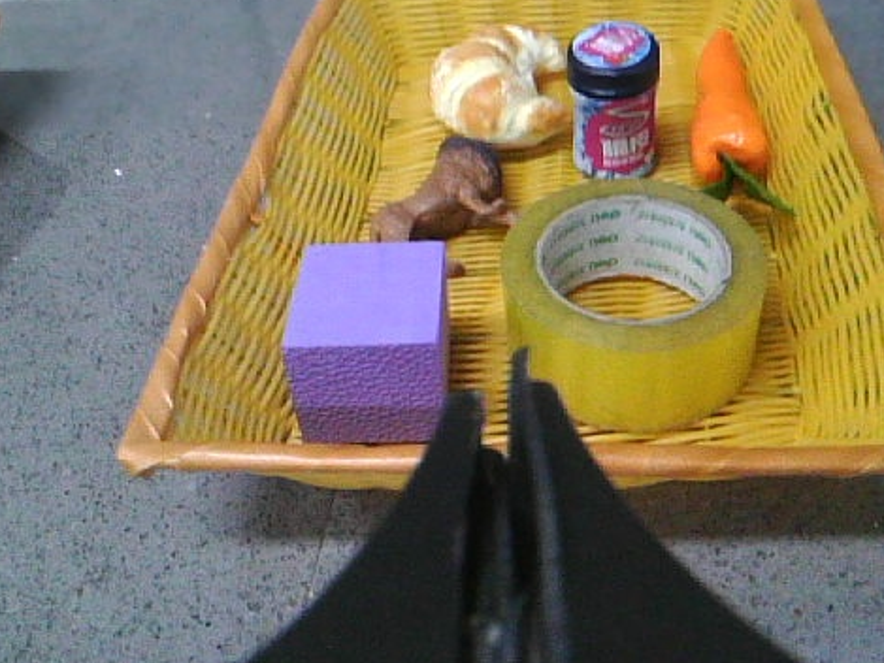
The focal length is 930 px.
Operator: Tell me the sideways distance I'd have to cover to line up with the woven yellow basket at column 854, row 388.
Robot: Just about 13.6 cm right.
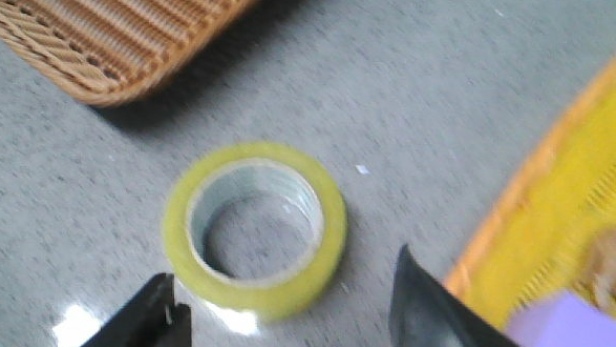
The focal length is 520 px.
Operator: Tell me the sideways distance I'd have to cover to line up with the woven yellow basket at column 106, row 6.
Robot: Just about 14.6 cm left.
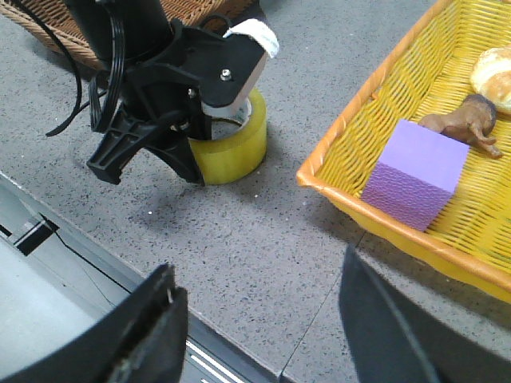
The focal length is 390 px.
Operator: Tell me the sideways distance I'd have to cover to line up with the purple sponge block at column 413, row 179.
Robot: Just about 11.8 cm right.
